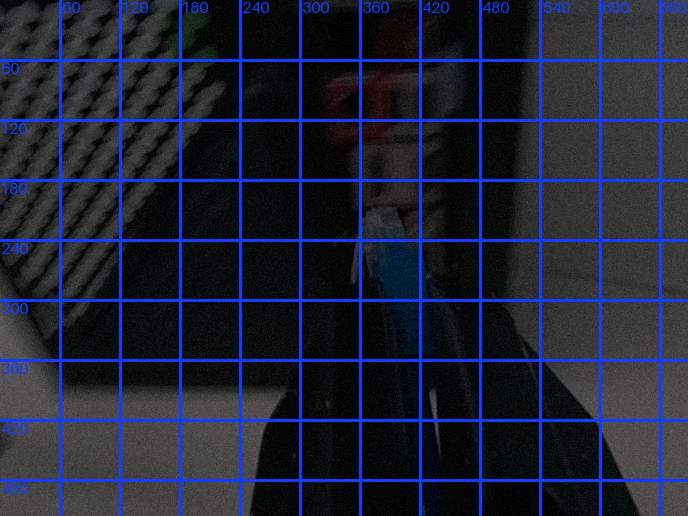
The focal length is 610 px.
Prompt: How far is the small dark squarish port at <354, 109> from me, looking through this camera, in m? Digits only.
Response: 0.176

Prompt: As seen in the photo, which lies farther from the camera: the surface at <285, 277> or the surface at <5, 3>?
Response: surface at <285, 277>

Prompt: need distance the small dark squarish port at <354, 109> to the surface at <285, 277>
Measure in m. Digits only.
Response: 0.069

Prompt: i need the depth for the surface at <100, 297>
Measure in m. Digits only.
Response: 0.228

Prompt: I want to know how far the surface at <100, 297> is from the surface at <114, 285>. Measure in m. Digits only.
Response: 0.009

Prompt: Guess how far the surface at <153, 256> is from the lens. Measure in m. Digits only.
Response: 0.214

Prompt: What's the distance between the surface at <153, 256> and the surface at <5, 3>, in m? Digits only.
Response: 0.090

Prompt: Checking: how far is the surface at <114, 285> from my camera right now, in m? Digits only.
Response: 0.224

